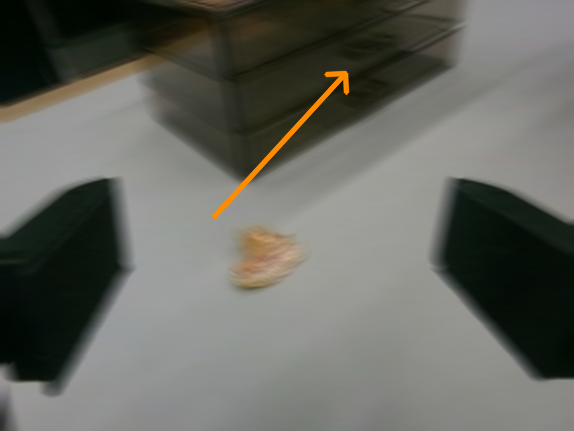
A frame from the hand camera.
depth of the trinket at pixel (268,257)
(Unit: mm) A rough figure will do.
201 millimetres or so.
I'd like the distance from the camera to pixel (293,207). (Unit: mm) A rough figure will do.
The depth is 239 millimetres.
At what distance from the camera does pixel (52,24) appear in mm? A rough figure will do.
About 1709 millimetres.
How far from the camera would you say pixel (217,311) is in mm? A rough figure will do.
It's roughly 188 millimetres from the lens.
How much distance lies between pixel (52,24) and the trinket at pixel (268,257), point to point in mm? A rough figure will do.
I'd say 2063 millimetres.
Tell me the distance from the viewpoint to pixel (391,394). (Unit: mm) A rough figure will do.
It's 155 millimetres away.
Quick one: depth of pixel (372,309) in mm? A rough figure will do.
184 millimetres or so.
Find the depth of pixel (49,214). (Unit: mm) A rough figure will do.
75 millimetres from the camera.
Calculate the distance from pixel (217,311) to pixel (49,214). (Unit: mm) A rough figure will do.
They're about 122 millimetres apart.
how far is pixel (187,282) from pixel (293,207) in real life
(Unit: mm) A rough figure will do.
Close to 79 millimetres.
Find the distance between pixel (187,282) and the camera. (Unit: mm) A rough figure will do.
About 202 millimetres.
